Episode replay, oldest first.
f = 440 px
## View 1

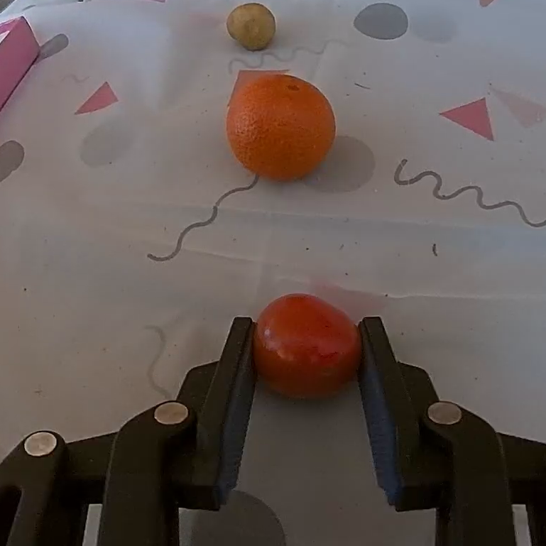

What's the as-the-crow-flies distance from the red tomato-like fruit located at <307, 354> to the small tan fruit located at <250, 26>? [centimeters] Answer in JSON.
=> {"answer_cm": 17.0}
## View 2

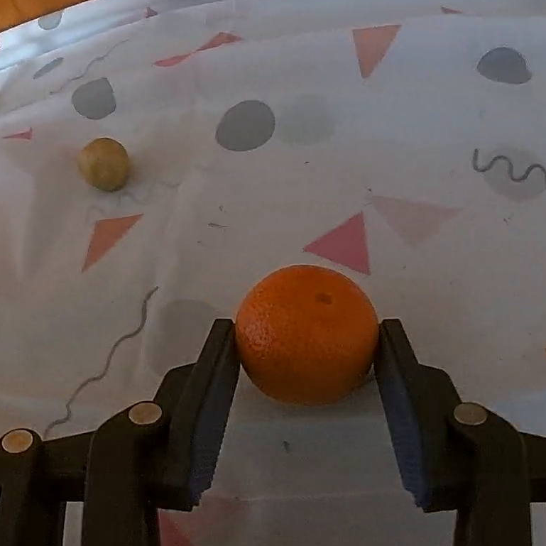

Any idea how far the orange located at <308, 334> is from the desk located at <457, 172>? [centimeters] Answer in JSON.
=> {"answer_cm": 10.6}
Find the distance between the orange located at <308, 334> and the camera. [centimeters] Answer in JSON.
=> {"answer_cm": 10.0}
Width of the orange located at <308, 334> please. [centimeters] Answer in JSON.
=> {"answer_cm": 3.6}
